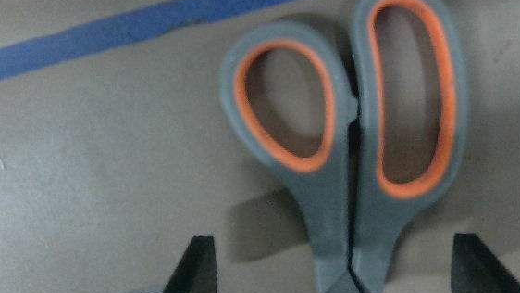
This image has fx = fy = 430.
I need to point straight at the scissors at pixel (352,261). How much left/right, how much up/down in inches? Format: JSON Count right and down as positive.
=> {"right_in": 0.2, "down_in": 0.1}
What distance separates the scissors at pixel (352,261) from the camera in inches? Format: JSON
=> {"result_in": 6.0}
